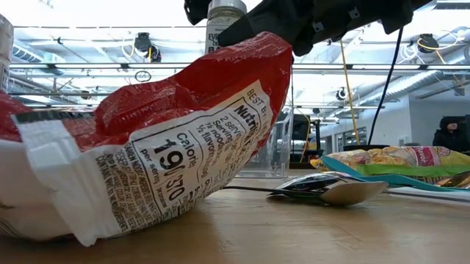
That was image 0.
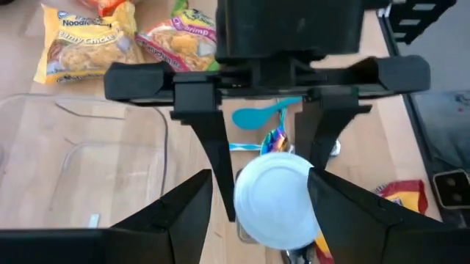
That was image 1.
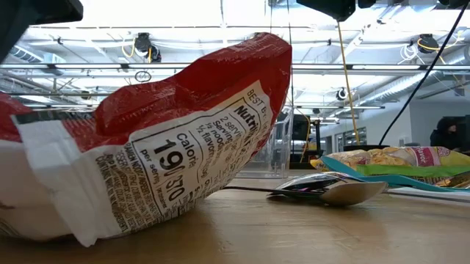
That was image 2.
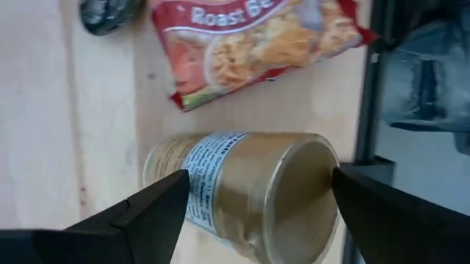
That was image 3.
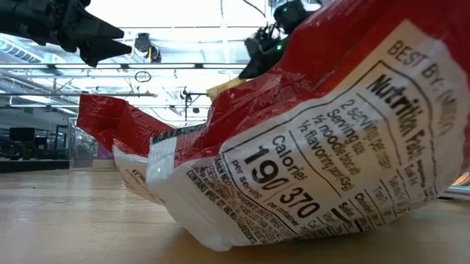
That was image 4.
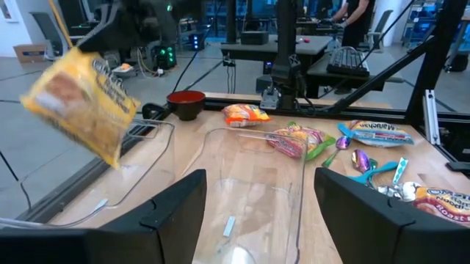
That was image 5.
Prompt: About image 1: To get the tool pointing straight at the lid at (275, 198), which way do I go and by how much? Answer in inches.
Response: 0.3 inches right, 0.3 inches down.

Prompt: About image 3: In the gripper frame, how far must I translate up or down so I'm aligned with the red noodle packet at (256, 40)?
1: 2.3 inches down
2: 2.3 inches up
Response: 2: 2.3 inches up

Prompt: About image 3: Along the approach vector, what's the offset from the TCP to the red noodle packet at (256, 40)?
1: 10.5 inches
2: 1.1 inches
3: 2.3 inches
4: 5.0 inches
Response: 3: 2.3 inches

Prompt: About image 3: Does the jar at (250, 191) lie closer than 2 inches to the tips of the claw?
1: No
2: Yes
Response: 2: Yes

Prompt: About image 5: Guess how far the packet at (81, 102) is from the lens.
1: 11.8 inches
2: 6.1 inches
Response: 1: 11.8 inches

